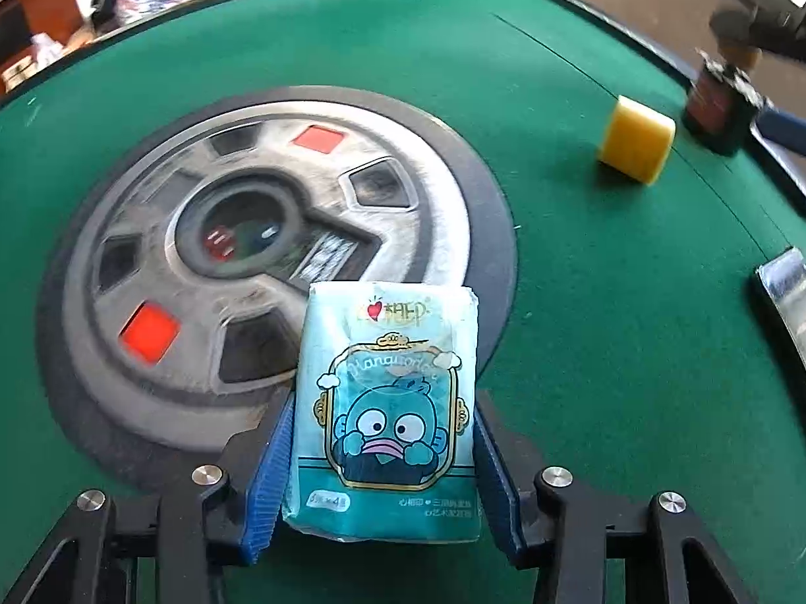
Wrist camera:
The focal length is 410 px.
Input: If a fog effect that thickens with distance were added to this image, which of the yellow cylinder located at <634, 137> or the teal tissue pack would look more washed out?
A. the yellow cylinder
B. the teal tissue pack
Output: A.
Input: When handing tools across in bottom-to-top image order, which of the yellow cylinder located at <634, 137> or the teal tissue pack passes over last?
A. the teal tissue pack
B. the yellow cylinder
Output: B.
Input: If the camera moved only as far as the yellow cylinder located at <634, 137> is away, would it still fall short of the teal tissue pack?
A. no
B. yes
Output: A.
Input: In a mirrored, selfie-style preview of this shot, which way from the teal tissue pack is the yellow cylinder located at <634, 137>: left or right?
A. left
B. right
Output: A.
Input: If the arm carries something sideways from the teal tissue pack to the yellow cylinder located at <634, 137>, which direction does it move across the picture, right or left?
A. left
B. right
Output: B.
